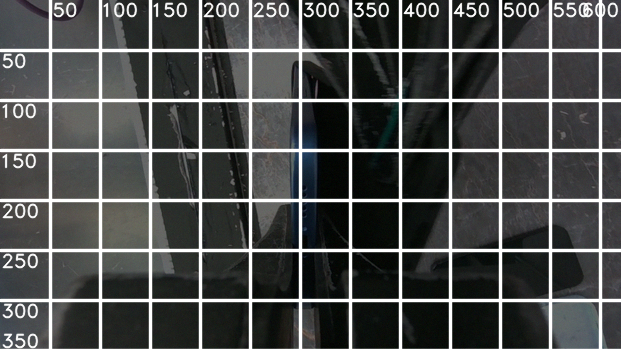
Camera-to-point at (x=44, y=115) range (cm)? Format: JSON {"result_cm": 44.7}
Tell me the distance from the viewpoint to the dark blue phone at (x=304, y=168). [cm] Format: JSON {"result_cm": 8.6}
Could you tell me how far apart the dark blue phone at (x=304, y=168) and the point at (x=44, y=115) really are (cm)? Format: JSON {"result_cm": 53.0}
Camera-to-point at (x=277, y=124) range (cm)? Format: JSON {"result_cm": 38.7}
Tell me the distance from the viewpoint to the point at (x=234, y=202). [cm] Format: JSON {"result_cm": 40.9}
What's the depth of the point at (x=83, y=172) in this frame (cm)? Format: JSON {"result_cm": 44.6}
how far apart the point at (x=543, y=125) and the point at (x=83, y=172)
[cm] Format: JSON {"result_cm": 58.3}
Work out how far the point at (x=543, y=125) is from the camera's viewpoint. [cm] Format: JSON {"result_cm": 33.0}
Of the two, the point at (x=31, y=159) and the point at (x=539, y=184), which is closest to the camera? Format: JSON {"result": "point at (x=539, y=184)"}
